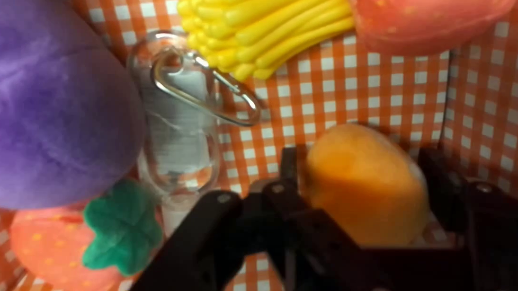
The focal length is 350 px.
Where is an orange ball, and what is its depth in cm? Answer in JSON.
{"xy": [365, 189], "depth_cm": 13.5}
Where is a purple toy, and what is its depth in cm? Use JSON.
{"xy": [58, 95], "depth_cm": 11.7}
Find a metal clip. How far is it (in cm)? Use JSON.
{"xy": [185, 99], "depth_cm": 15.3}
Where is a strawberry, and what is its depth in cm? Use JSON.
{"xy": [431, 0], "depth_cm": 10.9}
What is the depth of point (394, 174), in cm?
13.6
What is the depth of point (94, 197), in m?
0.140
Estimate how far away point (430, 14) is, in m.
0.112
